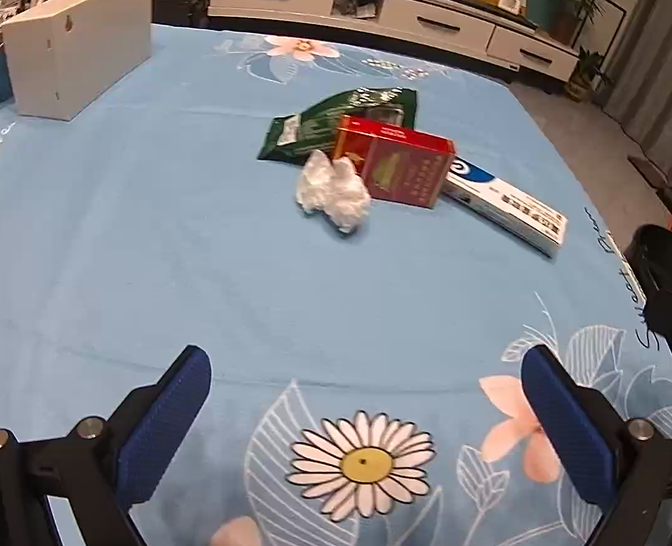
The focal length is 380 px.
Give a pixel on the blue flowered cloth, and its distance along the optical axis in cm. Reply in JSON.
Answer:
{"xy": [131, 247], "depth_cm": 22.8}

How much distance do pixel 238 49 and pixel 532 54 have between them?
192.4cm

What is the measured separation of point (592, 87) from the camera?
77.59 inches

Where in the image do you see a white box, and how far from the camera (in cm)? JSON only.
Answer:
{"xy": [79, 41], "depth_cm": 26.3}

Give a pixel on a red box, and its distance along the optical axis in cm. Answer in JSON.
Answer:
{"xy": [401, 162], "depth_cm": 27.3}

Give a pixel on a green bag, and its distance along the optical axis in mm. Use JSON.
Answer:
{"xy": [339, 122], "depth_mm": 261}

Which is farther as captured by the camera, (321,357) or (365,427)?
(321,357)

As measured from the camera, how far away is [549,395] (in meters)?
0.088

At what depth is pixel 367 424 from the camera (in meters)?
0.188

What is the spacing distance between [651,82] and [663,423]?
2.616 meters

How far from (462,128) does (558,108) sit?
6.307 ft

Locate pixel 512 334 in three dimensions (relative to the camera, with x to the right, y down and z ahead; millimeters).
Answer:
(120, 44, 239)

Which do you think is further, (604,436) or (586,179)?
(586,179)

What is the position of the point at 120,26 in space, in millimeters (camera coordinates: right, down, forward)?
(-254, -271, 315)

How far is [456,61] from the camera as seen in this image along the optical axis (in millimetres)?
1734

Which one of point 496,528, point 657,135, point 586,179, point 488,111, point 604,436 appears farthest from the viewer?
point 657,135

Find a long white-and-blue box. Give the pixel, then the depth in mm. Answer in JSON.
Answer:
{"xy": [507, 203], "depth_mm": 293}

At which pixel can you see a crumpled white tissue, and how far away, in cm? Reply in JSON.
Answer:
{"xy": [332, 190], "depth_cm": 25.4}

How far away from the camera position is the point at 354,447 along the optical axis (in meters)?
0.180

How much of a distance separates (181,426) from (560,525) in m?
0.210

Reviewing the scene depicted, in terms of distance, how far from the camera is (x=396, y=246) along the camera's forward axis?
0.270 meters

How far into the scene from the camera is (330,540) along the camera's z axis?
0.484ft

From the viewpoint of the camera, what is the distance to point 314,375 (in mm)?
201
